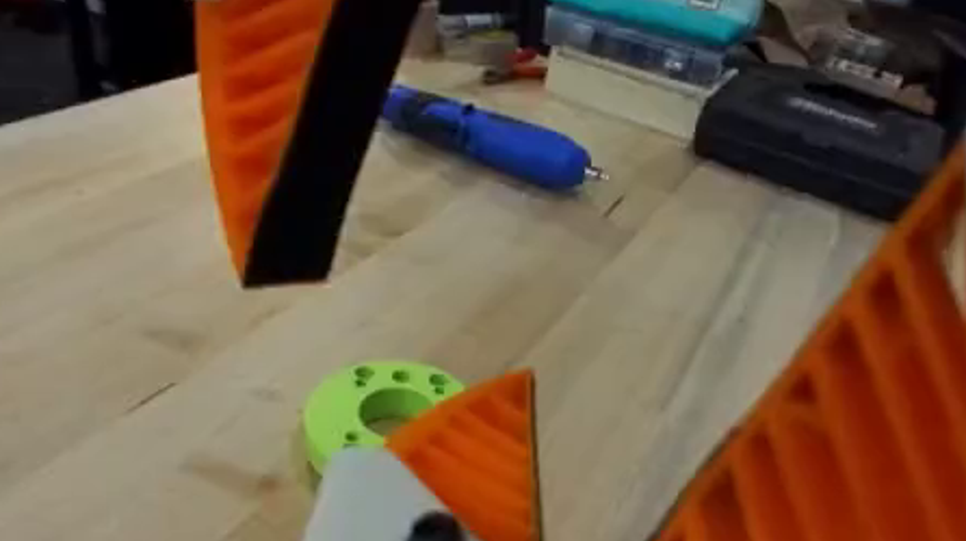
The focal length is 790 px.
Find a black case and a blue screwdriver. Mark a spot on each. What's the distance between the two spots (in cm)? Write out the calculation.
Black case: pixel (843, 143), depth ≈ 69.7 cm
Blue screwdriver: pixel (494, 143), depth ≈ 64.5 cm
Offset across the image ≈ 30.6 cm
Depth offset = 69.7 − 64.5 = 5.2 cm
Straight-line distance = √(offset across the image² + depth offset²) = √(30.6² + 5.2²) = 31.0 cm
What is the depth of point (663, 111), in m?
0.79
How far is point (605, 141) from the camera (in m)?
0.76
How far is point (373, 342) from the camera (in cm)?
45.3
